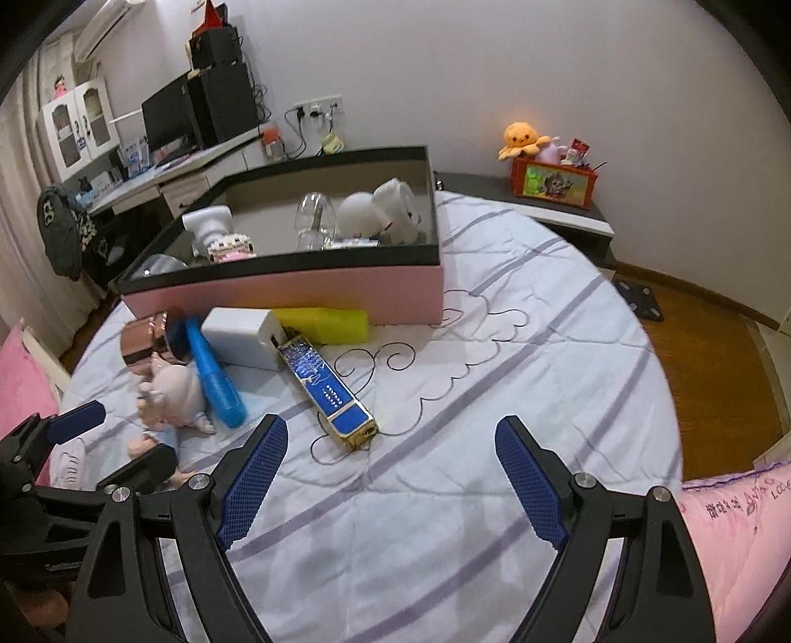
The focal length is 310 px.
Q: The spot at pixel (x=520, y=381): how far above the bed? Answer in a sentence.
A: Relative to the bed, the height of the spot at pixel (x=520, y=381) is 0.0 cm.
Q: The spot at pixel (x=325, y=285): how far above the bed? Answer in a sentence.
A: The spot at pixel (x=325, y=285) is 3.5 cm above the bed.
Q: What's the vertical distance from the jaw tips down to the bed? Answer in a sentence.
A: To bring its tips level with the bed, the hand must descend 2.4 cm.
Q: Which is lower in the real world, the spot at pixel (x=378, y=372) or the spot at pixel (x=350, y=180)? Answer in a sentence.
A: Of the spot at pixel (x=378, y=372) and the spot at pixel (x=350, y=180), the spot at pixel (x=378, y=372) is lower.
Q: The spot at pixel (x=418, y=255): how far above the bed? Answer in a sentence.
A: Measured up from the bed, the spot at pixel (x=418, y=255) is at 5.1 cm.
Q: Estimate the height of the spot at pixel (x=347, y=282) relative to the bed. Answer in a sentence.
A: Measured up from the bed, the spot at pixel (x=347, y=282) is at 3.6 cm.
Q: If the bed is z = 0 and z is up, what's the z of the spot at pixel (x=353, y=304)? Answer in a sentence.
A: The spot at pixel (x=353, y=304) is 2.0 cm above the bed.
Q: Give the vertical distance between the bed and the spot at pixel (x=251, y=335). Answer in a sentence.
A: Measured up from the bed, the spot at pixel (x=251, y=335) is at 3.3 cm.
